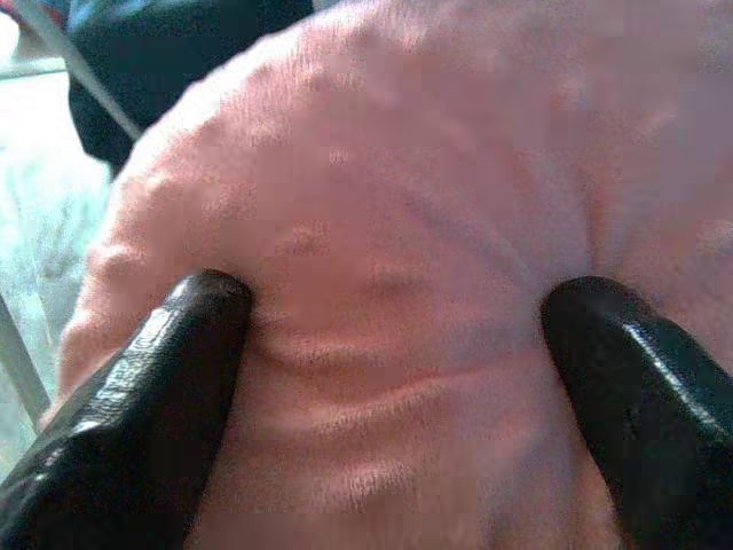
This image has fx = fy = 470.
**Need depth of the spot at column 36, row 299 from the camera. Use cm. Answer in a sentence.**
Looking through the camera, the spot at column 36, row 299 is about 60.4 cm away.

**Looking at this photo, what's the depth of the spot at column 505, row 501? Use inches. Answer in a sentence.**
In this image, the depth of the spot at column 505, row 501 is roughly 2.9 in.

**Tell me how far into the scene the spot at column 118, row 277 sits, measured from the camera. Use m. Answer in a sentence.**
In this image, the depth of the spot at column 118, row 277 is roughly 0.106 m.

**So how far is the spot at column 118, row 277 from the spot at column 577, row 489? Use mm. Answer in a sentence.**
Between the spot at column 118, row 277 and the spot at column 577, row 489, the distance is 104 mm.

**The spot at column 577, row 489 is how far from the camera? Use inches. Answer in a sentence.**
Relative to the camera, the spot at column 577, row 489 sits at a depth of 3.1 in.

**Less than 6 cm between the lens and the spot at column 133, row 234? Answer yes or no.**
no

